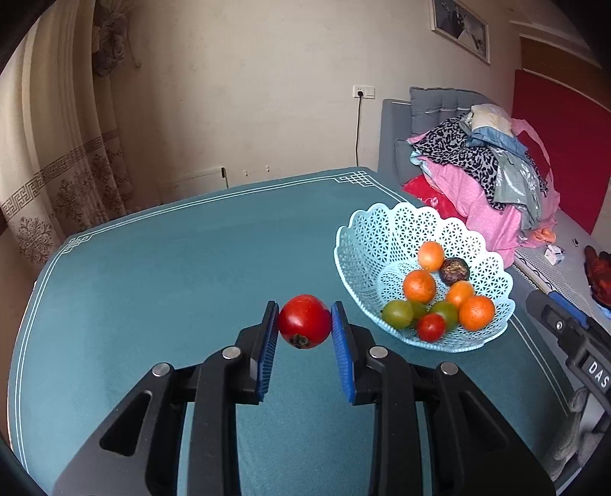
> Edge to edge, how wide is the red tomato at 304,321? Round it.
0.03 meters
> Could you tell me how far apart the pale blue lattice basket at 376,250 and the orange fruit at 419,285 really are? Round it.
0.08 meters
